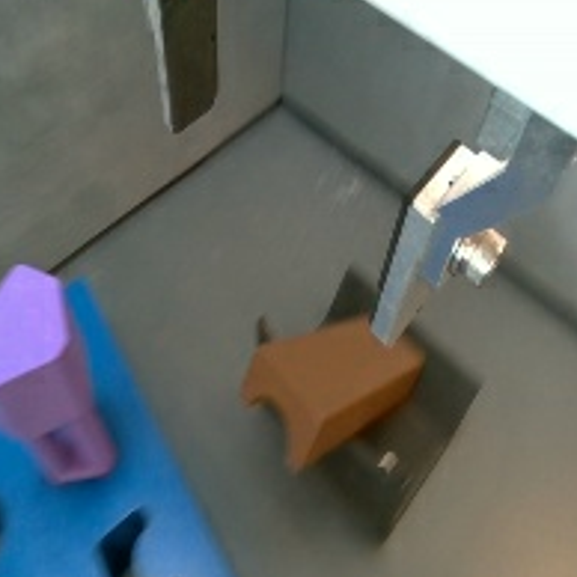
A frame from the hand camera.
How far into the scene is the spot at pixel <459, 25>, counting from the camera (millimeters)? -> Approximately 73 mm.
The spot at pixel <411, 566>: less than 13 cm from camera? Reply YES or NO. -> NO.
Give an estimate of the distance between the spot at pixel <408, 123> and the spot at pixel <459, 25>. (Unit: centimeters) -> Approximately 43.0 cm.
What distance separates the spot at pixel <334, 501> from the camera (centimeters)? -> Approximately 33.3 cm.
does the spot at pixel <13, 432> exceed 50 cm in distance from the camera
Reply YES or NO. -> NO.
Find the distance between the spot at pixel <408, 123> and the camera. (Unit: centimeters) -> Approximately 48.1 cm.
